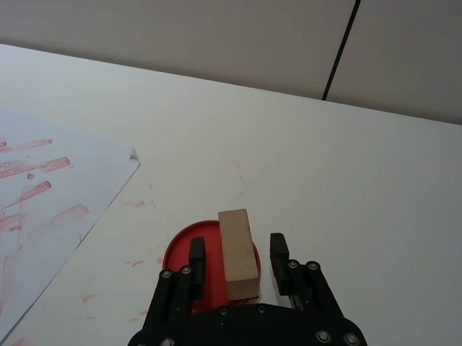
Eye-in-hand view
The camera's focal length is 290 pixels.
Question: Range to the stamp at column 238, row 248? I need it in centimetres. Digits only.
Answer: 16.1

Question: Teleop here, how wide is the stamp at column 238, row 248 so I can set the jaws? I need it in centimetres. Digits only.
Answer: 1.9

Question: How long is the stamp at column 238, row 248 at its longest point? I need it in centimetres. Digits only.
Answer: 5.0

